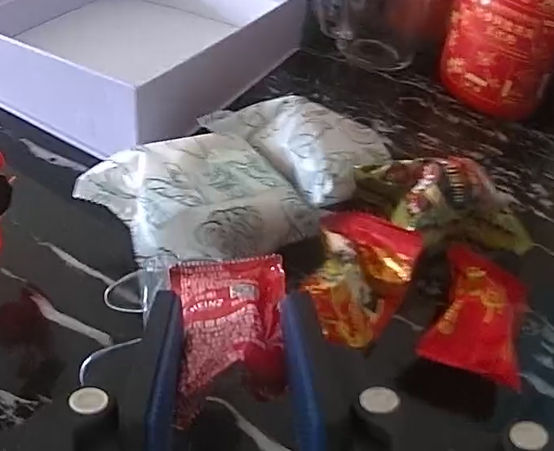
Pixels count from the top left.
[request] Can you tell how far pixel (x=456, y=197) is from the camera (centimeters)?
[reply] 23.4 cm
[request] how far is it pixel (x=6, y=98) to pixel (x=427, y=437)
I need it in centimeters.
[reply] 33.2 cm
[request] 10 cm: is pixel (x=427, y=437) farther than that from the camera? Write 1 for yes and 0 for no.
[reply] 0
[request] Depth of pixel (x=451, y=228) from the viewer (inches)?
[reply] 9.6 in
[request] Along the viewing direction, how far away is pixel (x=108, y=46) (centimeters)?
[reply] 38.7 cm
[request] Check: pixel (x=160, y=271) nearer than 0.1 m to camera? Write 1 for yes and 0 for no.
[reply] 0
